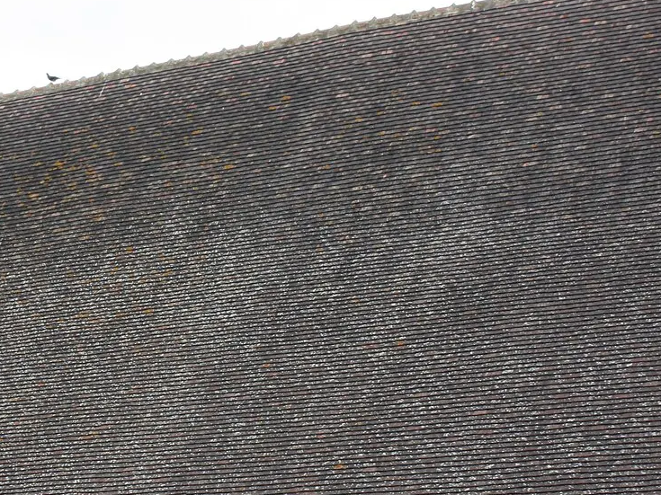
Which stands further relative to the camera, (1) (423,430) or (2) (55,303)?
(2) (55,303)

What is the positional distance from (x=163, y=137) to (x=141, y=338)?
3.71 metres

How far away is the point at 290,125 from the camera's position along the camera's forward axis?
2429 cm

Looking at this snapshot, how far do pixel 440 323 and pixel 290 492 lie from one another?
2.49 m

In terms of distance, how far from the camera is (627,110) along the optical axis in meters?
22.2

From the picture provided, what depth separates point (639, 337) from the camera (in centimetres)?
1942

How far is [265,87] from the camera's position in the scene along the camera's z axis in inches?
990

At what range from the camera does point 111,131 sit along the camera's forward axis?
84.2 ft

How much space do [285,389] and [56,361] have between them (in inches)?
123

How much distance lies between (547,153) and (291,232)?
9.57 ft

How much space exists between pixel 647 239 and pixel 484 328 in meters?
1.82

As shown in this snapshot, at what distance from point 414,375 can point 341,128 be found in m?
4.57

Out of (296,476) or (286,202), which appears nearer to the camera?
(296,476)

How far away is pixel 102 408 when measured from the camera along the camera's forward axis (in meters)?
21.5

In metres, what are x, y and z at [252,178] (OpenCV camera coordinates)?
(-0.91, -0.80, 23.76)

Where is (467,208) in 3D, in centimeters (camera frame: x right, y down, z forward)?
(144, -41, 2193)

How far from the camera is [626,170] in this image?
21451mm

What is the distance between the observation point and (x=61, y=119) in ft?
86.5

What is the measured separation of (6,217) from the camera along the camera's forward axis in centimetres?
2512

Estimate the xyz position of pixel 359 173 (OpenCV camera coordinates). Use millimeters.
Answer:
(318, -827, 23111)

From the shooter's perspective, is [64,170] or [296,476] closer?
[296,476]
